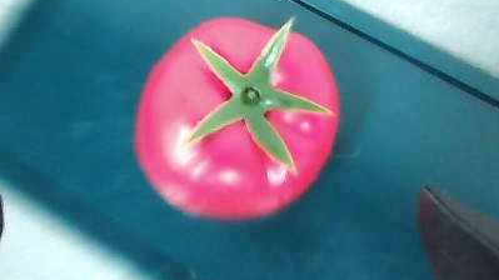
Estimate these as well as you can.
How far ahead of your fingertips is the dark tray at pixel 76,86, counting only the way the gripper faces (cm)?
15.1 centimetres
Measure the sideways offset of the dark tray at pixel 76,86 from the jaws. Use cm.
6.6 centimetres left
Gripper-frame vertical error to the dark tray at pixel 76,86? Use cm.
3.5 centimetres down
